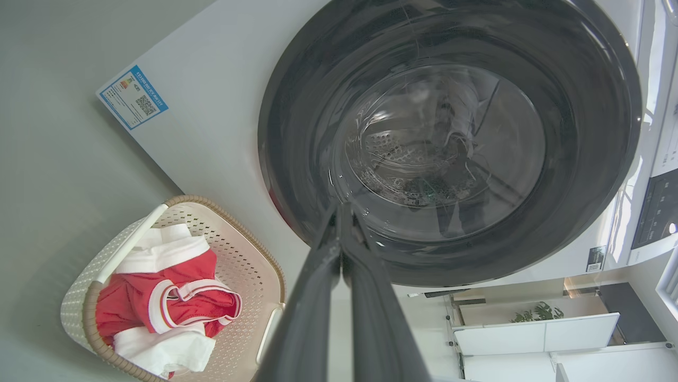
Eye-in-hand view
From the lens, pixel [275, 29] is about 31 cm away.
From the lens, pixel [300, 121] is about 36 cm away.
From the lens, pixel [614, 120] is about 26 cm away.
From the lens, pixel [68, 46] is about 40 cm away.
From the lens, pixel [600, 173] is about 30 cm away.
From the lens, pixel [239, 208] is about 49 cm away.
